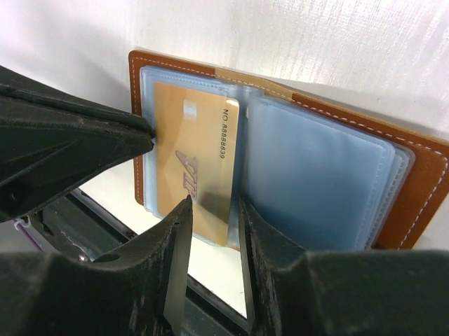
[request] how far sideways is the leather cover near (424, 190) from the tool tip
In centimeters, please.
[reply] right: 7.5 centimeters
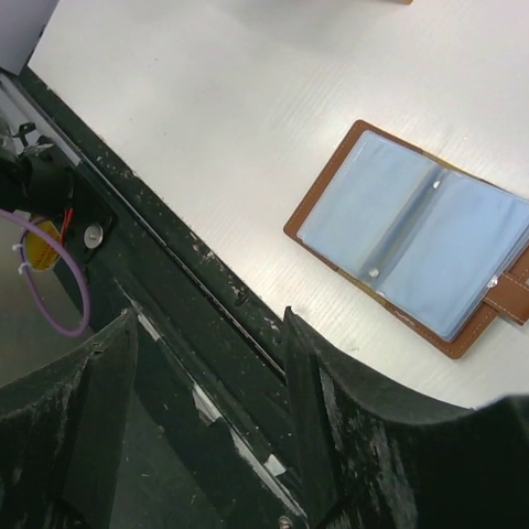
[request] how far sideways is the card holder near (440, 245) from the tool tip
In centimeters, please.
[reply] right: 14.5 centimeters
